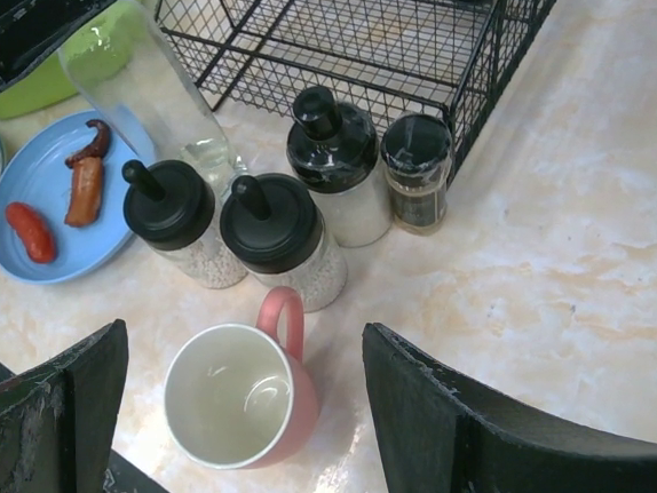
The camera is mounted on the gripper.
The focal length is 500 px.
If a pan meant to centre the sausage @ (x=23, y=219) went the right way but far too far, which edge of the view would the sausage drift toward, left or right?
Right.
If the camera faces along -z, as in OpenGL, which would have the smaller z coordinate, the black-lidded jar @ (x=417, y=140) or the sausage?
The sausage.
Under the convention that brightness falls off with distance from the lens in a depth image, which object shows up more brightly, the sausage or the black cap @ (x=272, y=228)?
The black cap.
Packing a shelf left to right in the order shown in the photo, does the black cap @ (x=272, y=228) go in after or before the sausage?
After.
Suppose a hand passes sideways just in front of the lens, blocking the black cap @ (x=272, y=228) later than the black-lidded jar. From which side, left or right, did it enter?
Right.
